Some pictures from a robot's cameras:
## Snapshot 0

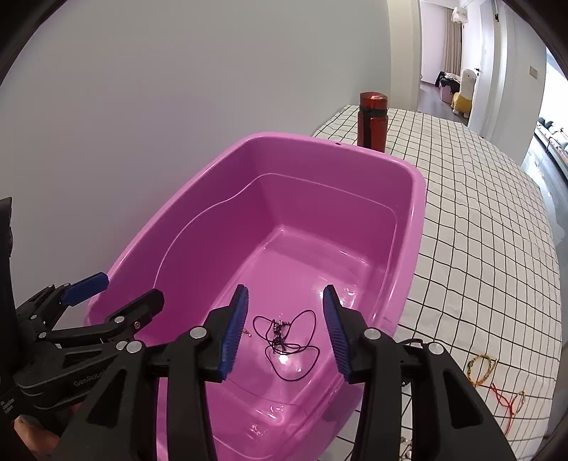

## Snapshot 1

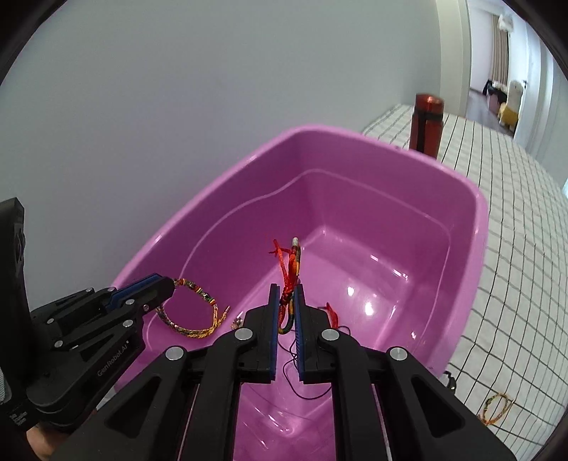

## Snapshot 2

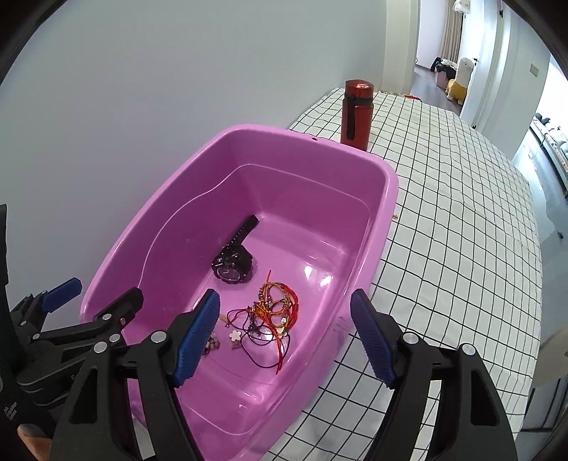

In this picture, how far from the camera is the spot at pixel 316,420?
9.5 inches
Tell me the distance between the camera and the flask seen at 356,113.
15.8 inches
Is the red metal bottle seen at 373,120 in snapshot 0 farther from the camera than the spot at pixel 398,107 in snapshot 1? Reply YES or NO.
NO
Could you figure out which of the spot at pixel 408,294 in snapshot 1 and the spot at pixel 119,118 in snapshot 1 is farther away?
the spot at pixel 408,294 in snapshot 1
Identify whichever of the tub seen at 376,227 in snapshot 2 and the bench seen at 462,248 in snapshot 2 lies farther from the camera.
the bench
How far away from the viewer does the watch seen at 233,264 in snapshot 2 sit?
12.7 inches
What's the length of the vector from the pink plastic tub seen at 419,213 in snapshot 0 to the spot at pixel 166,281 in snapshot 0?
11.4 inches
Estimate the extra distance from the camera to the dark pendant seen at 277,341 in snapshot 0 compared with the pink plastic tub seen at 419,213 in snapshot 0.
5.0 inches
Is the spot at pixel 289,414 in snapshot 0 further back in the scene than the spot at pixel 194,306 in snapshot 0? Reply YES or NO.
NO
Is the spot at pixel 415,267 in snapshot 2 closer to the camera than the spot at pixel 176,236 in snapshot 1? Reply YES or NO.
NO
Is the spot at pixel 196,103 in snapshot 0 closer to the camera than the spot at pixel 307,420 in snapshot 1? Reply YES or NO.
NO
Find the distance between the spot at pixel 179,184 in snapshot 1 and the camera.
10.8 inches
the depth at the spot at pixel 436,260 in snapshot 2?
13.4 inches
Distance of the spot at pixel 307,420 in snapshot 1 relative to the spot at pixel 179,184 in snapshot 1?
14.4 inches
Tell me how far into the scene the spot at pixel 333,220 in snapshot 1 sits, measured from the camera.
13.8 inches
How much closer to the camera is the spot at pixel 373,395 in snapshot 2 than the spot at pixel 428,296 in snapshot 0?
1.6 inches
